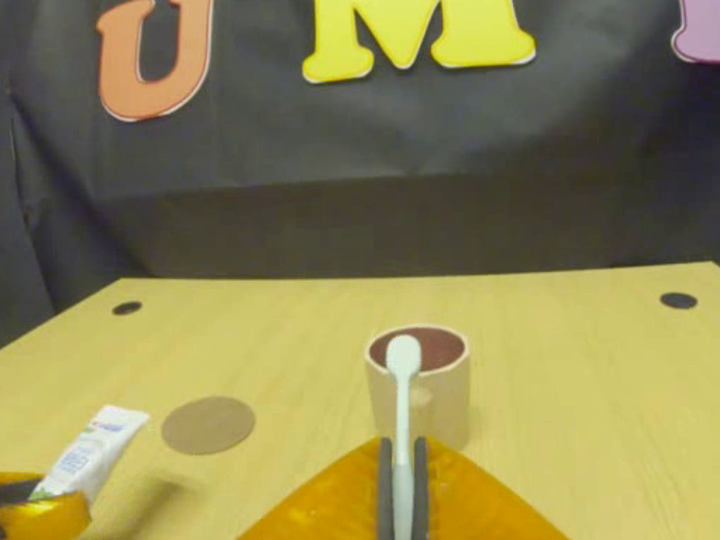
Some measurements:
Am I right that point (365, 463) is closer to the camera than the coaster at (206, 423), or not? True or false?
True

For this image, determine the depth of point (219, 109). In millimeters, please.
692

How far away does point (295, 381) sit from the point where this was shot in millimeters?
460

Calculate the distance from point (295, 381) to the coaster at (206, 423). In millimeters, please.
109

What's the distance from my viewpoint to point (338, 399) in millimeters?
419

